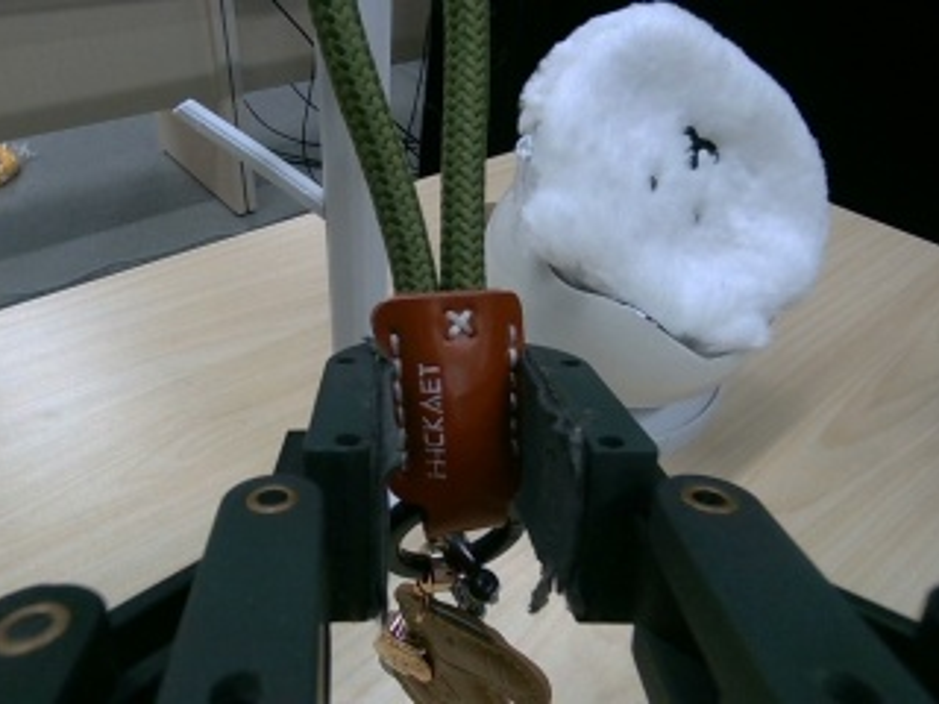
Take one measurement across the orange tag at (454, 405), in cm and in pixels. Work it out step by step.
True size ≈ 3.5 cm
Opposite edges: (445, 295), (466, 528)
Apparent size = sqrt((466 - 445)^2 + (528 - 295)^2) = 234 px
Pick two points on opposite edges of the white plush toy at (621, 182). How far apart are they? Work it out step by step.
True size ≈ 13.6 cm
Opposite edges: (522, 106), (782, 307)
Apparent size = sqrt((782 - 522)^2 + (307 - 106)^2) = 329 px
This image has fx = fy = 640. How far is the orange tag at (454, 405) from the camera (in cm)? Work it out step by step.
Distance = focal length * true size / apparent size = 640 * 3.5 / 234 = 9.6 cm
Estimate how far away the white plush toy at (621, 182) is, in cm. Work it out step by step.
Distance = focal length * true size / apparent size = 640 * 13.6 / 329 = 26.5 cm
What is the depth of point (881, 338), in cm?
38.5
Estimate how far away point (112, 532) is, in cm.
26.2
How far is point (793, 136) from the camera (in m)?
0.27
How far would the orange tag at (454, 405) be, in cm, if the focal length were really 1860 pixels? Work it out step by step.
Distance = focal length * true size / apparent size = 1860 * 3.5 / 234 = 27.8 cm
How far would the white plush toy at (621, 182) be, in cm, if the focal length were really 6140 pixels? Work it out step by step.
Distance = focal length * true size / apparent size = 6140 * 13.6 / 329 = 253.8 cm
